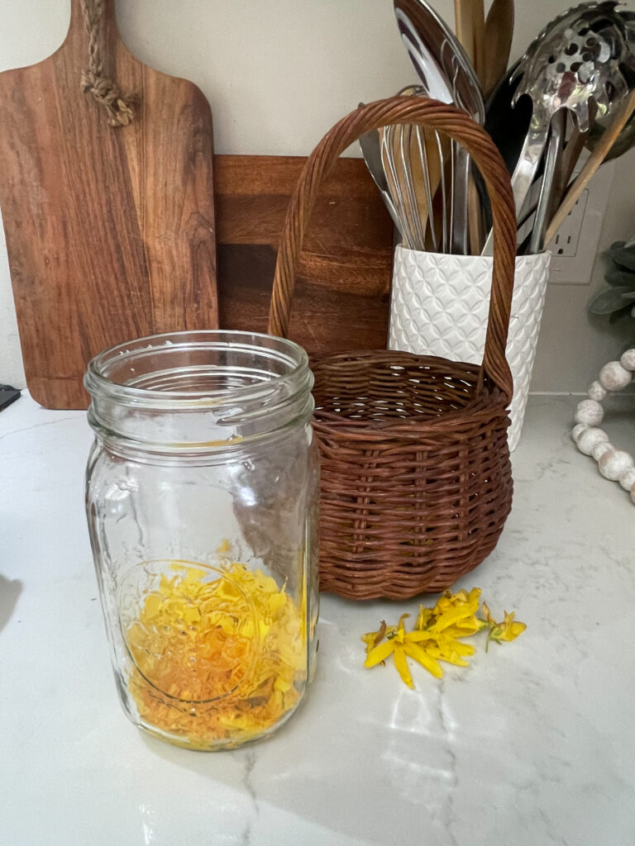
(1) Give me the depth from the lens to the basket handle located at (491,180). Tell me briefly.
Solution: Roughly 36.3cm from the viewpoint.
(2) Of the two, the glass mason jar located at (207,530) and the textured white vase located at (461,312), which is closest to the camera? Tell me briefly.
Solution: The glass mason jar.
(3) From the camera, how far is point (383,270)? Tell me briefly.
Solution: Roughly 59.6cm.
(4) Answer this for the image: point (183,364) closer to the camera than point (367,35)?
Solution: Yes.
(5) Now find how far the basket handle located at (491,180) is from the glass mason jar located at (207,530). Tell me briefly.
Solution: Looks like 20.3cm.
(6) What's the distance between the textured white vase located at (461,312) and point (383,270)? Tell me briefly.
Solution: Looks like 11.6cm.
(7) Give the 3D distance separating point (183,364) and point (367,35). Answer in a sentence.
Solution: The distance is about 31.6cm.
